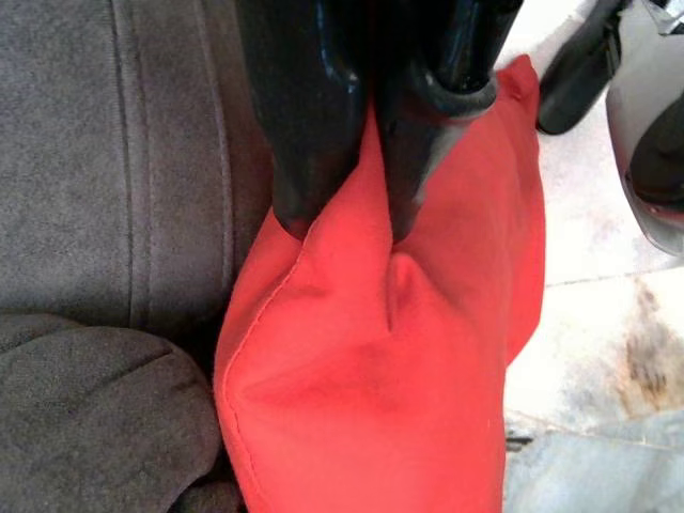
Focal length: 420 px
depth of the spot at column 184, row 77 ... 16.7 centimeters
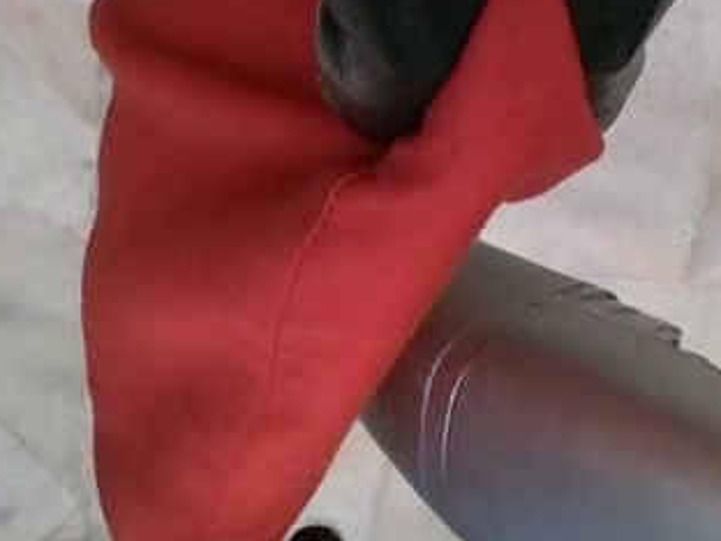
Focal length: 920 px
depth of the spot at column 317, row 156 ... 8.5 centimeters
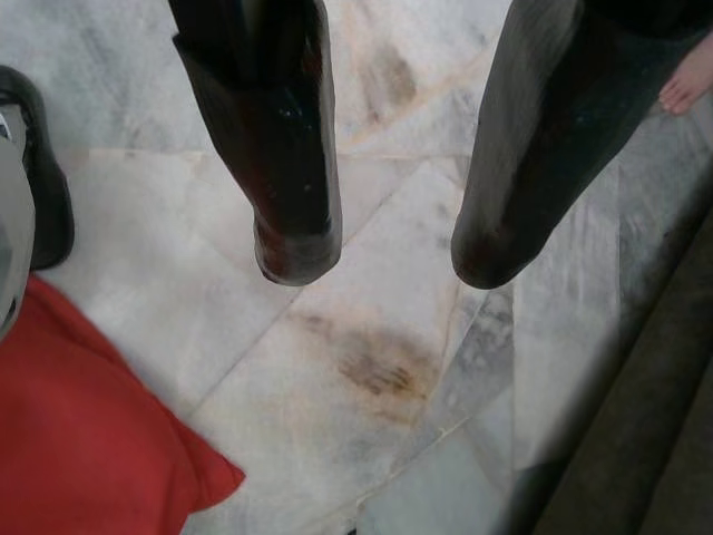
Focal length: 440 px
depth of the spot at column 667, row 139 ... 93.7 centimeters
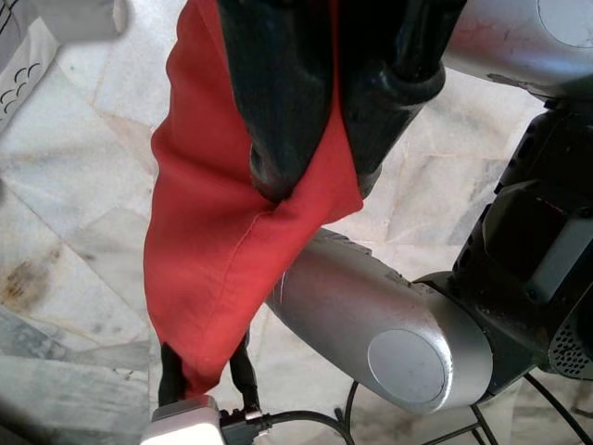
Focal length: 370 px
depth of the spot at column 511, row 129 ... 88.9 centimeters
